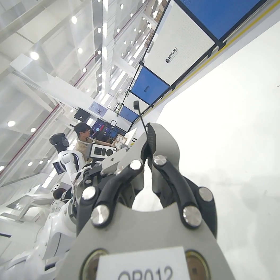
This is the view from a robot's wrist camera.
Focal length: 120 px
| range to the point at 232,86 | 0.26 m |
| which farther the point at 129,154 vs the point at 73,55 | The point at 73,55 |
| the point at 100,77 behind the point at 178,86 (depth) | 3.03 m |
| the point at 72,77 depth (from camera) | 4.50 m |
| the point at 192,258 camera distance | 0.05 m |
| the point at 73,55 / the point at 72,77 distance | 0.75 m |
